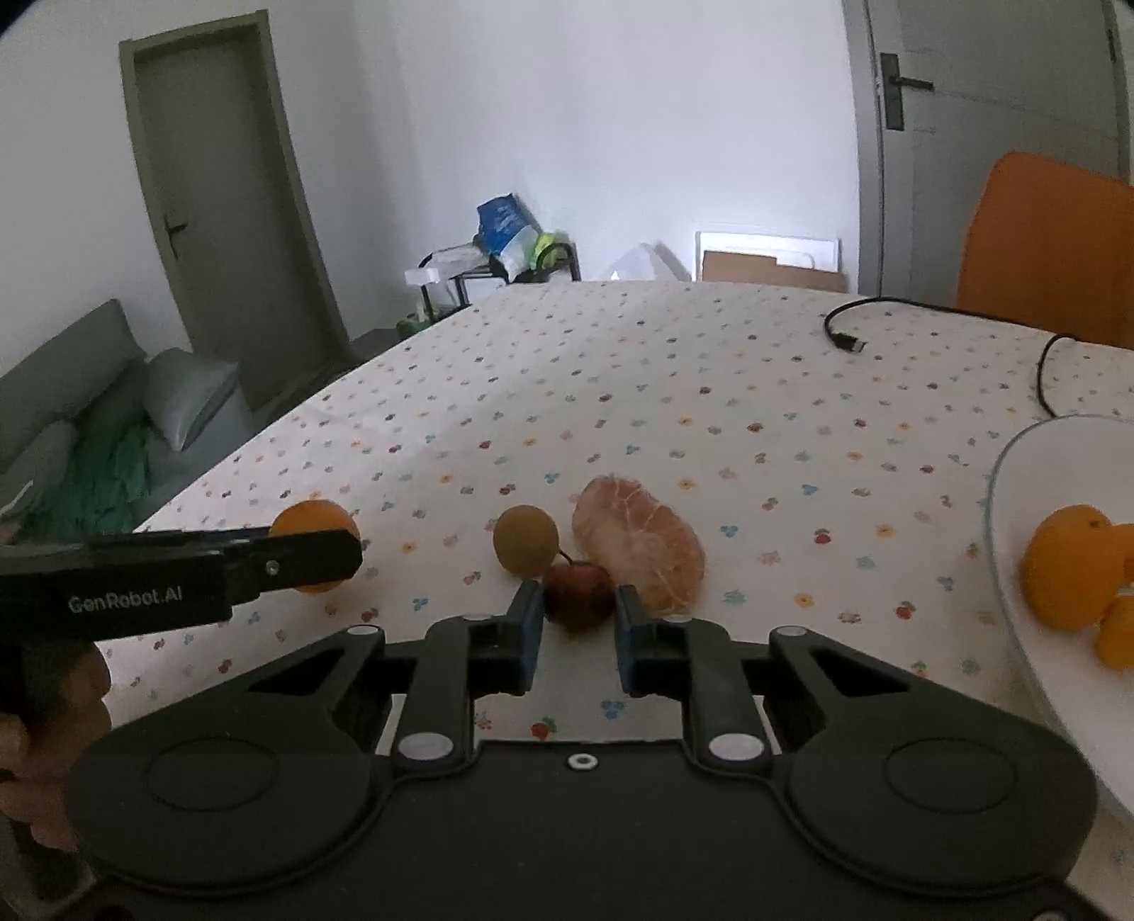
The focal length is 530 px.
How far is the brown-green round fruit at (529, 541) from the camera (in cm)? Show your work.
Actual size ≈ 2.4 cm
Edge pixels: (494, 548), (559, 537)
Apparent size = sqrt((559 - 494)^2 + (548 - 537)^2) = 66 px
Distance = focal length * actual size / apparent size = 530 * 2.4 / 66 = 19.3 cm
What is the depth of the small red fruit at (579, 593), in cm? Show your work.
Actual size ≈ 2.4 cm
Edge pixels: (577, 561), (582, 634)
Apparent size = sqrt((582 - 577)^2 + (634 - 561)^2) = 73 px
Distance = focal length * actual size / apparent size = 530 * 2.4 / 73 = 17.4 cm
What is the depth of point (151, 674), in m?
0.17
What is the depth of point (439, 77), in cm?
154.1
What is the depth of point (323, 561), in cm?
16.6
